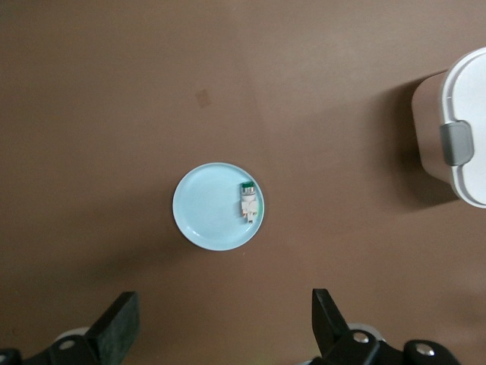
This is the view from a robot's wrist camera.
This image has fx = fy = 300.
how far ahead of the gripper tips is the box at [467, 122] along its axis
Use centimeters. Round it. 27
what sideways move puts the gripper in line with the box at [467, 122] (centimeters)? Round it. right 33
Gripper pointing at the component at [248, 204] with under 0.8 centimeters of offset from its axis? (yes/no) No
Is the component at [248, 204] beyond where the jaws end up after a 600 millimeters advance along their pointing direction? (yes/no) No
